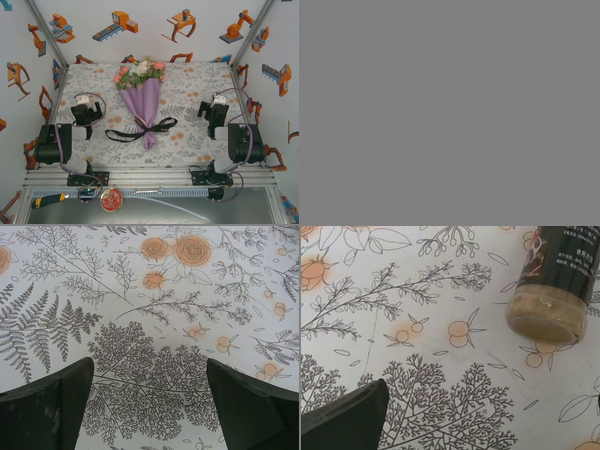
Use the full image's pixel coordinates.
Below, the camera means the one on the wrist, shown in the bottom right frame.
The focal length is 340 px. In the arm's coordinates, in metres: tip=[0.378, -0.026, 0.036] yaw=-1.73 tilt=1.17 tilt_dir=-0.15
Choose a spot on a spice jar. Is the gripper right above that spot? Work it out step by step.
Spice jar: pixel (568, 245)
Where the gripper would land: (494, 400)
Error right in the image ≈ 0.035 m
Error up in the image ≈ 0.065 m
Image right, in the arm's axes = (cos(yaw), sin(yaw)) = (cos(-1.73), sin(-1.73)) = (-0.159, -0.987)
Image up, in the arm's axes = (-sin(yaw), cos(yaw)) = (0.987, -0.159)
Move = error right × image right + error up × image up = 0.035 × (-0.159, -0.987) + 0.065 × (0.987, -0.159) = (0.059, -0.045) m
New position = tip + move = (0.378, -0.026) + (0.059, -0.045) = (0.437, -0.071) m
Length of the move = √(0.059² + (-0.045)²) = 0.074 m
Lined up (within 0.02 m)? 0.074 ≥ 0.02, so no
